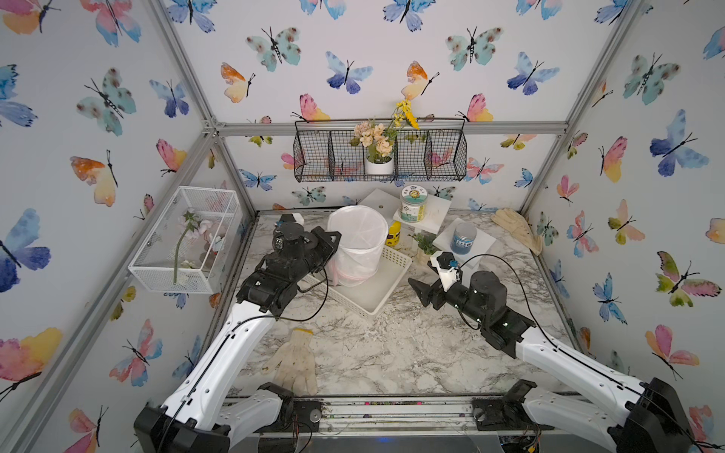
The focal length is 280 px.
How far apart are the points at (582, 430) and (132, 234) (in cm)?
101.4
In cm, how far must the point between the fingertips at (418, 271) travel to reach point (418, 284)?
7.1
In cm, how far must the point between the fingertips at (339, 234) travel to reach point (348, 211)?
8.6
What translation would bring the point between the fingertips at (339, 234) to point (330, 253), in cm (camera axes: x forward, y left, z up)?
-9.4, 0.7, -4.3
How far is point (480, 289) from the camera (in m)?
0.573
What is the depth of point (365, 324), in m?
0.920
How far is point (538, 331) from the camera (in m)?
0.555
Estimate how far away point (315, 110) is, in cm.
94.5
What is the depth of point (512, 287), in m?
1.005
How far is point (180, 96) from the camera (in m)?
0.825
